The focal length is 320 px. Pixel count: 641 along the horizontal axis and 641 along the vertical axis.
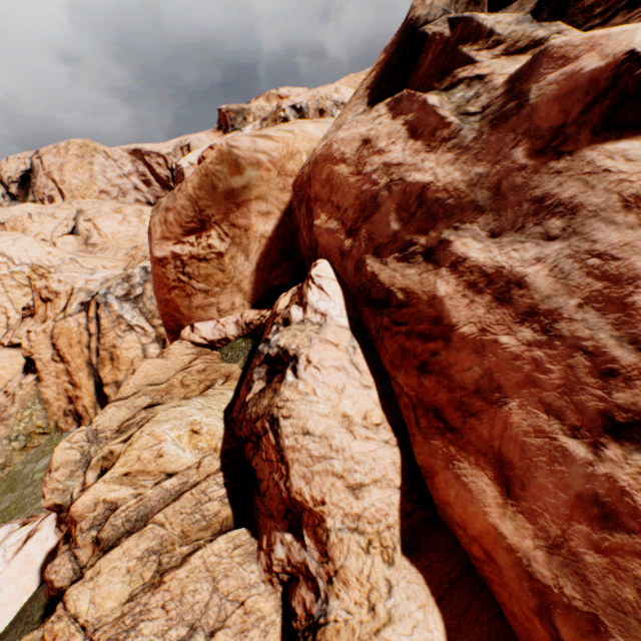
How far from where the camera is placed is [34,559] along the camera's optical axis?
615cm

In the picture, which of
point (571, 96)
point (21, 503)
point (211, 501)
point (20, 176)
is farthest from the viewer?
point (20, 176)

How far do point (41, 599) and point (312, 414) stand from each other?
5.96 metres

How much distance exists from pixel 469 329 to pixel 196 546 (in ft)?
10.9

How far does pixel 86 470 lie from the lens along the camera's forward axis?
148 inches

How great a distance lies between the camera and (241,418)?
365 cm

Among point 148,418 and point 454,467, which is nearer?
point 454,467

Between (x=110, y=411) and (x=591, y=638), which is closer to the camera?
(x=591, y=638)

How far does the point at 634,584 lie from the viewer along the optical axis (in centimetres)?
161

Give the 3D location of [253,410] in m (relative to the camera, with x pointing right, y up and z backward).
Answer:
(-0.66, -0.88, -3.15)

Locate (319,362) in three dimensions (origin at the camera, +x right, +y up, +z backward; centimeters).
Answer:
(0, -39, -297)

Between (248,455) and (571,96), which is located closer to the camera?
(571,96)

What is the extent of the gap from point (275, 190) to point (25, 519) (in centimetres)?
938

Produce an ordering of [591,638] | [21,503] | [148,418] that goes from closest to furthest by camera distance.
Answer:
[591,638], [148,418], [21,503]

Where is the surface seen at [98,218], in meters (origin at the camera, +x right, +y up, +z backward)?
(-32.99, 15.12, -47.66)

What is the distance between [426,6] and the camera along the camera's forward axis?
372cm

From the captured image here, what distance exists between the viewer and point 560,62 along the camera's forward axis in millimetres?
2338

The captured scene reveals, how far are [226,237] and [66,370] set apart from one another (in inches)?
803

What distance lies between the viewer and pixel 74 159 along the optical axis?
7500cm

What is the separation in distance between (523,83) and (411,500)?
3565 mm

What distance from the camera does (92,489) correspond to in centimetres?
347

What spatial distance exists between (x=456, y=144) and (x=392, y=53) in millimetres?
2141

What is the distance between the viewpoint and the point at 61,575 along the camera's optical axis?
135 inches
